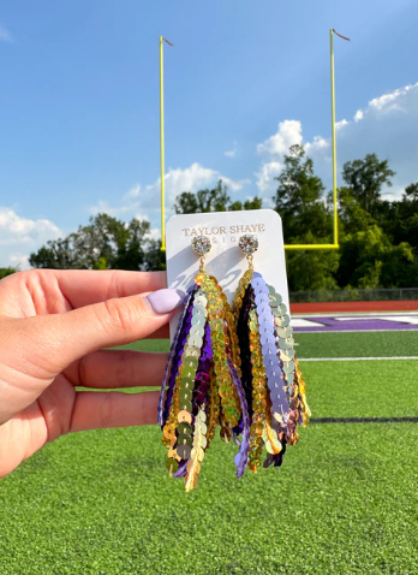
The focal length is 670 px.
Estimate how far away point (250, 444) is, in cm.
26.3
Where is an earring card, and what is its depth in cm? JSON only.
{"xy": [226, 249], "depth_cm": 28.7}
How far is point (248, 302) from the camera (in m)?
0.281
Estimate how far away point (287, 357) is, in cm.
26.8
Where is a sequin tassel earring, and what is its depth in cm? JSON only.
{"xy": [202, 378], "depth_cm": 27.3}
